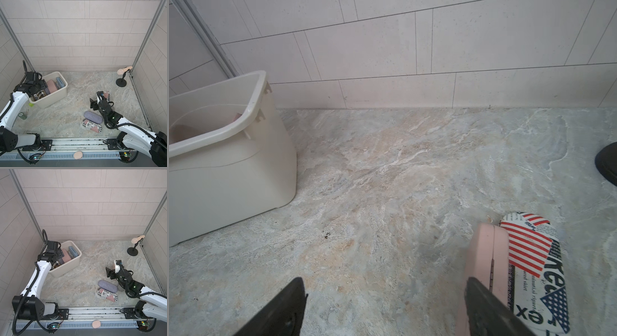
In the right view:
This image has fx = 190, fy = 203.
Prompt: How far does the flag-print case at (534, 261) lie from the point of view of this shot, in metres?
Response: ~0.219 m.

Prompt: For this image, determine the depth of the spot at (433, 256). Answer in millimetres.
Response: ~270 mm.

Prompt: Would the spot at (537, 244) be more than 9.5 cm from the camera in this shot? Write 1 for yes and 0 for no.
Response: 1

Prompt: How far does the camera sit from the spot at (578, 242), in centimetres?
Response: ~26.2 cm.

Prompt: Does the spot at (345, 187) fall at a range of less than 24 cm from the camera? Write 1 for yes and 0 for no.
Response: 0

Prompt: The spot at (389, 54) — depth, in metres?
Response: ~0.504 m.

